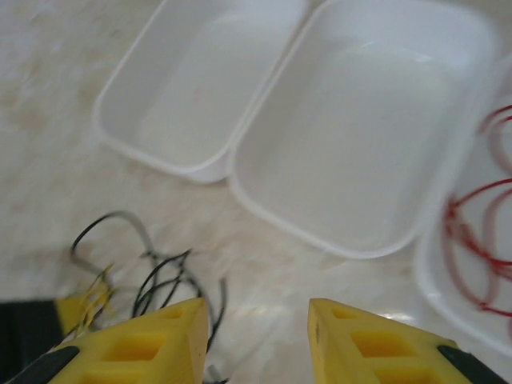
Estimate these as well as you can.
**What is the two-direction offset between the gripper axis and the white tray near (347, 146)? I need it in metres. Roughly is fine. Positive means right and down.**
(0.09, 0.02)

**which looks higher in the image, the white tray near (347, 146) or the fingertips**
the white tray near (347, 146)

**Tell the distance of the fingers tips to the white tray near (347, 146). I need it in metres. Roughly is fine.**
0.26

